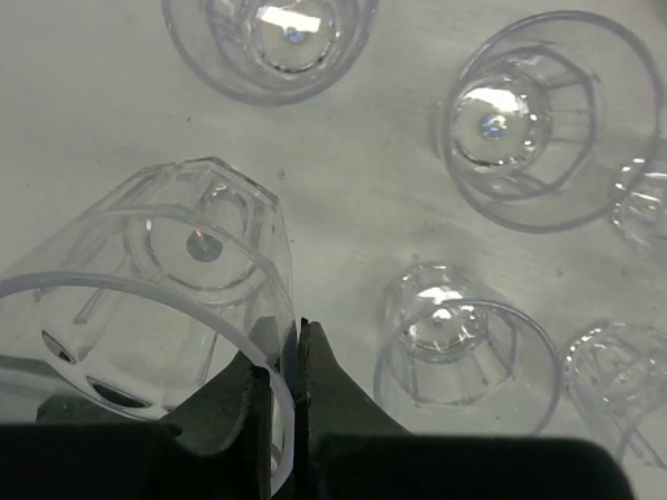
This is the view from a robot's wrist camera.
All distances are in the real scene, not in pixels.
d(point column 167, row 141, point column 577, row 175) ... 0.233 m
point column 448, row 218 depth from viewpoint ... 0.297 m
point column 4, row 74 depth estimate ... 0.287 m
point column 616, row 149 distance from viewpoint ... 0.285 m
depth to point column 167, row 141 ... 0.293 m
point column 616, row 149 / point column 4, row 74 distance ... 0.348 m
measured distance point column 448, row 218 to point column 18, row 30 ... 0.266 m
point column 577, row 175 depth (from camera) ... 0.289 m
